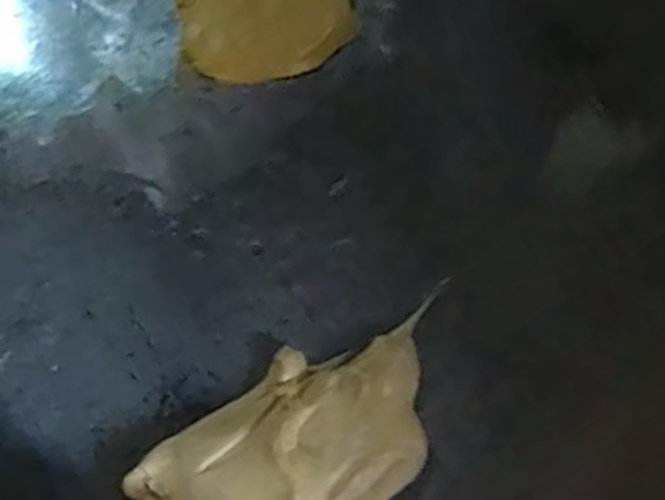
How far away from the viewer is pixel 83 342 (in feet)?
1.56

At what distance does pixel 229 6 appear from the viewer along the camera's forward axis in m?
0.56

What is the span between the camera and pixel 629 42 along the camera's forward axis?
23.44 inches

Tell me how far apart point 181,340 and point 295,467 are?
10.6 centimetres

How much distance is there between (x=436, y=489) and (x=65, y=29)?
0.39 meters

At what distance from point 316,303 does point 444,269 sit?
0.278 ft

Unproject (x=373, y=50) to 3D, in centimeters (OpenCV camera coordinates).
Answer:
(2.7, -13.5, 56.8)

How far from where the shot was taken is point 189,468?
44.1 centimetres

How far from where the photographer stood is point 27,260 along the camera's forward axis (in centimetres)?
48.5

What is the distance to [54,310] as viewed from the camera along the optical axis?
1.571 ft

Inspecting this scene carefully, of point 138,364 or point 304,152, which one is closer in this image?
point 138,364

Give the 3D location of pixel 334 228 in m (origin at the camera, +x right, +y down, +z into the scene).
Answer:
(0.001, -0.013, 0.518)

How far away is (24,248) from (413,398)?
0.25 m

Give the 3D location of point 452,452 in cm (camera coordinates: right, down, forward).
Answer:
(7.1, 12.1, 48.0)

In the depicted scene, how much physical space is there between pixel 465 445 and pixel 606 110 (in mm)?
253

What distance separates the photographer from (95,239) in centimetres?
49.4

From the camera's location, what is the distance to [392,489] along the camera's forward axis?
0.46 meters

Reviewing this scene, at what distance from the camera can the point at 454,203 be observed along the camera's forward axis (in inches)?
21.02

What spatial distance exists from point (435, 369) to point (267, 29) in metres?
0.25

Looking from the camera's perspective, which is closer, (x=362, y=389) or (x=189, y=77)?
(x=362, y=389)

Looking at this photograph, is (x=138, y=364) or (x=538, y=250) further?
(x=538, y=250)
